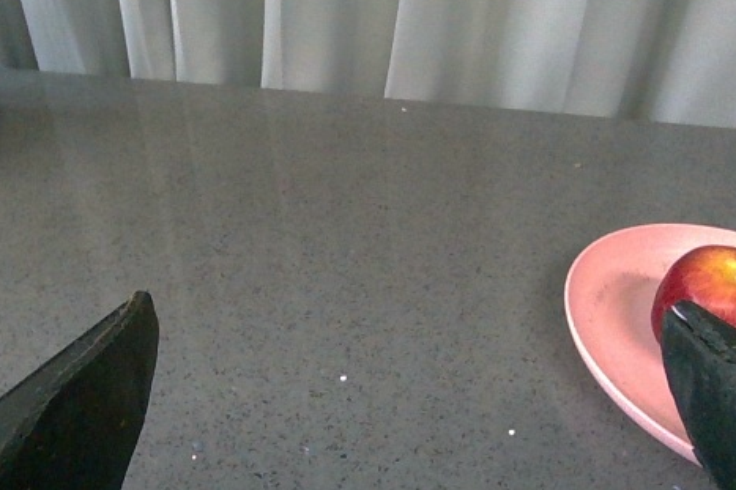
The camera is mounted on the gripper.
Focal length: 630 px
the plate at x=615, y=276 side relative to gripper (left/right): right
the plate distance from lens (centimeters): 46.9
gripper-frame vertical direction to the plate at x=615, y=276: down
